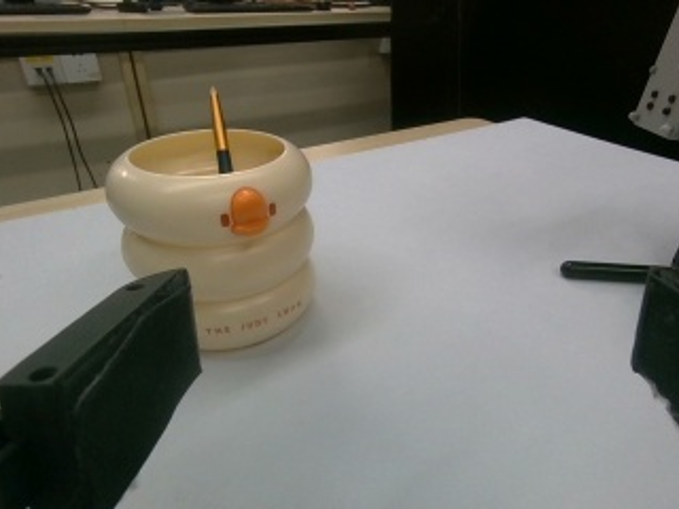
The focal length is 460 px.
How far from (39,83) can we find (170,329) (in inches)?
56.44

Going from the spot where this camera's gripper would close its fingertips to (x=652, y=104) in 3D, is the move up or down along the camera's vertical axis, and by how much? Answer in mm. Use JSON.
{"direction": "up", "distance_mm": 99}

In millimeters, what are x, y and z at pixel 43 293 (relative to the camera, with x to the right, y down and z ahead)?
(-189, 25, 305)

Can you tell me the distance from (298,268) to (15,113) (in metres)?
1.315

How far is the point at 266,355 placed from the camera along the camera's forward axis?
253 millimetres

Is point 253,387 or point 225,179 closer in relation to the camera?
point 225,179

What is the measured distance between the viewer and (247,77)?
1567 mm

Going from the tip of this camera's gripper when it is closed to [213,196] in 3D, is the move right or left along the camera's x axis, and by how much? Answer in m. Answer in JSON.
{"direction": "left", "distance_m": 0.072}

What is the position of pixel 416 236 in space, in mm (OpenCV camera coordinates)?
(63, -14, 367)

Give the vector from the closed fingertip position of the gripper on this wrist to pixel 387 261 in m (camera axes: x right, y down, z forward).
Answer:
(0.019, -0.002, 0.222)

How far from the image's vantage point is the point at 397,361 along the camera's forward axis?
247 millimetres

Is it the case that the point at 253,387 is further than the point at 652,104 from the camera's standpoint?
No

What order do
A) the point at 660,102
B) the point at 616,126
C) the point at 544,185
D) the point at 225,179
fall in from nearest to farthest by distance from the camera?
the point at 225,179, the point at 660,102, the point at 544,185, the point at 616,126

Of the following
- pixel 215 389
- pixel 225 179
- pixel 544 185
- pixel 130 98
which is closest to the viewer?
pixel 225 179

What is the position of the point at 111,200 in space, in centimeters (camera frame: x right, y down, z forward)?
(-10.8, -2.6, 22.4)

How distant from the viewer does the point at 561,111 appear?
1211 mm

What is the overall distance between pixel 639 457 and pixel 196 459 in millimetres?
193

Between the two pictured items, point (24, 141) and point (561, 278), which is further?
point (24, 141)

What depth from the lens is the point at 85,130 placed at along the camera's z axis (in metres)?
1.341

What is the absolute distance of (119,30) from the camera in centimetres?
98.0

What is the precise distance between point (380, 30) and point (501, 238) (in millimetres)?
1167

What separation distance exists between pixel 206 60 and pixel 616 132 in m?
1.201

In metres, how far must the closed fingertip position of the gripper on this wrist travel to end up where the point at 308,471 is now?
0.119

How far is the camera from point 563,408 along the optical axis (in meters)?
0.217

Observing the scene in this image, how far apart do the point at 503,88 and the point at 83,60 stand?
1187 millimetres

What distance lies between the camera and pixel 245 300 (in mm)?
239

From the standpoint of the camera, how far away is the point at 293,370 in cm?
24.4
